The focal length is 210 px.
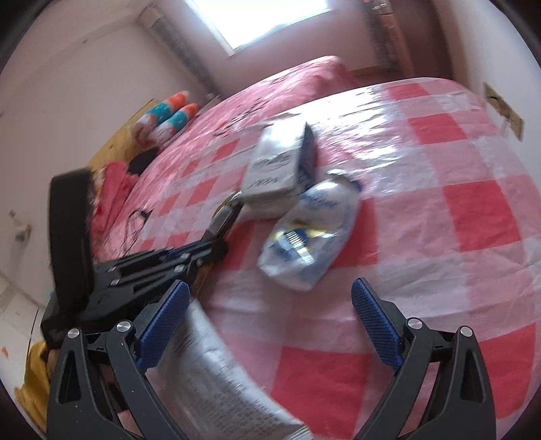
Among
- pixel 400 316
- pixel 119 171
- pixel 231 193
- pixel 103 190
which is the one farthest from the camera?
pixel 119 171

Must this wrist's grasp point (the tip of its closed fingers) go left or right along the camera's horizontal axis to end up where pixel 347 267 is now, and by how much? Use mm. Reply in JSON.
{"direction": "right", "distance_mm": 49}

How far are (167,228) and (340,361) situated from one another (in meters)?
0.332

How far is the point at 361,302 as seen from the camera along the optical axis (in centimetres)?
9.9

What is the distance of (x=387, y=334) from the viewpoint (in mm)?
67

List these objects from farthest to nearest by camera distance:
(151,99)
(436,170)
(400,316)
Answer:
(151,99)
(436,170)
(400,316)

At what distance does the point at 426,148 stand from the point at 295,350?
20.2 centimetres

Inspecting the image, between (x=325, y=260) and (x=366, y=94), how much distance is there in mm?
281

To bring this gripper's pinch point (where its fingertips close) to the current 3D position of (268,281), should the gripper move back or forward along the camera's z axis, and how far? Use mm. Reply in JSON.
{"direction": "forward", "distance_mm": 31}

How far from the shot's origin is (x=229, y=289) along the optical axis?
177 millimetres

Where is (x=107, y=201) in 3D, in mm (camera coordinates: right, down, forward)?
(-1322, -183, 1271)

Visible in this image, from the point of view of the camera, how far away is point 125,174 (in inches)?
58.06

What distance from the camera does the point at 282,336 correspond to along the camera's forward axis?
0.126 meters

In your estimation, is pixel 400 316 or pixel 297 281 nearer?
pixel 400 316

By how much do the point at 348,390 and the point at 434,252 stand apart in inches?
3.86

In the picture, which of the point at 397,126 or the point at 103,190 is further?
the point at 103,190

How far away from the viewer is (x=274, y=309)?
0.467 feet

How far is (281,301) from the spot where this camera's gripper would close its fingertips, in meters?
0.024

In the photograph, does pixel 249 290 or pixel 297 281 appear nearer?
pixel 297 281

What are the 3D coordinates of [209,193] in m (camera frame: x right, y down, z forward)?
(-0.099, -0.049, 0.316)

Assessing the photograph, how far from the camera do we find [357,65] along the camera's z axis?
5.515 ft

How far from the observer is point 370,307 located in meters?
0.087

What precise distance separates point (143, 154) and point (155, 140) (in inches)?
7.09

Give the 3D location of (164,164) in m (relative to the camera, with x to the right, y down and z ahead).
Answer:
(-0.727, -0.400, 1.230)

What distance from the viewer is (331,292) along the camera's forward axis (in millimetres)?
128

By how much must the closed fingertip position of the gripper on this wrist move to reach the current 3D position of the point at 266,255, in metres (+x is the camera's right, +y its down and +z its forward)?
(-0.006, -0.014, 0.022)

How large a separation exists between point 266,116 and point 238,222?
580mm
